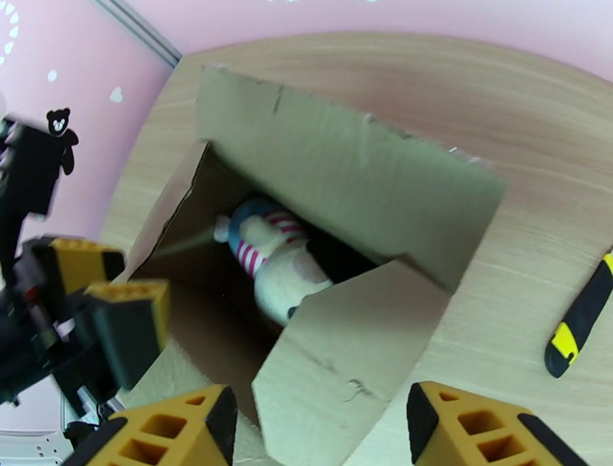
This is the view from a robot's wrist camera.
Straight-line range from the fingertips to the express box at (345, 168): 11.9 centimetres.
The lateral shift required before the jaws line up with the knife at (579, 318) is 26.0 centimetres to the right.
Ignoring sideways offset, the knife at (579, 318) is ahead of the fingertips along the tool axis by 10.6 centimetres.
